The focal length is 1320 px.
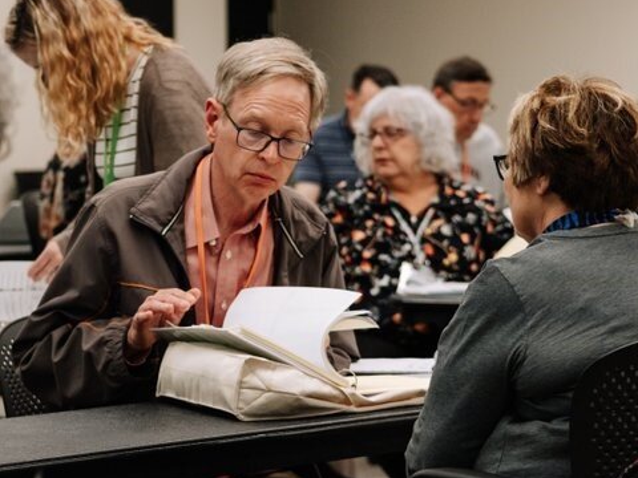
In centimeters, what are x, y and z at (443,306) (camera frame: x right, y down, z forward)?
(37, 20, 396)

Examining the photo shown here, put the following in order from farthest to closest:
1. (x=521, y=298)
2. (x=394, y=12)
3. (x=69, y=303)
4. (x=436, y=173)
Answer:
(x=394, y=12)
(x=436, y=173)
(x=69, y=303)
(x=521, y=298)

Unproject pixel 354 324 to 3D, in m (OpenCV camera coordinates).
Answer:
(0.06, 0.16, 2.42)

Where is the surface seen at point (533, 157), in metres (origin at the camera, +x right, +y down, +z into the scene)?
(0.36, -0.14, 2.20)

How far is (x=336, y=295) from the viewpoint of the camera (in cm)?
241

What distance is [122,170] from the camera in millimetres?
3484

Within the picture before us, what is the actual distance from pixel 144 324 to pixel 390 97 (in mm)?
2651

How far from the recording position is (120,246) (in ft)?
8.12

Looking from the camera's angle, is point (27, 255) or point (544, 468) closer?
point (544, 468)

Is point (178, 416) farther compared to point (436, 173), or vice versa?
point (436, 173)

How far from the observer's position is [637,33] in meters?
7.87

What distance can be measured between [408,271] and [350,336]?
1493 mm

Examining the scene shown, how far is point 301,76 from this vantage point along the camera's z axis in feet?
8.74

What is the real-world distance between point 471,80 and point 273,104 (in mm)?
3833

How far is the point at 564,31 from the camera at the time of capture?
834 cm

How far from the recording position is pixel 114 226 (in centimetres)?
248

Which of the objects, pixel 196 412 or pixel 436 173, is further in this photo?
pixel 436 173

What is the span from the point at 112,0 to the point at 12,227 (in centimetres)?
252

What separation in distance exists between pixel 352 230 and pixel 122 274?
2.06 meters

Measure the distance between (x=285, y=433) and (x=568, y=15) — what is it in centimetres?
653

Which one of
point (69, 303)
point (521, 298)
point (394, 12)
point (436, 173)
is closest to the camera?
point (521, 298)

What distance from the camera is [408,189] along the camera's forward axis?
4587mm

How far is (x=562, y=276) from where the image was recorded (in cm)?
207
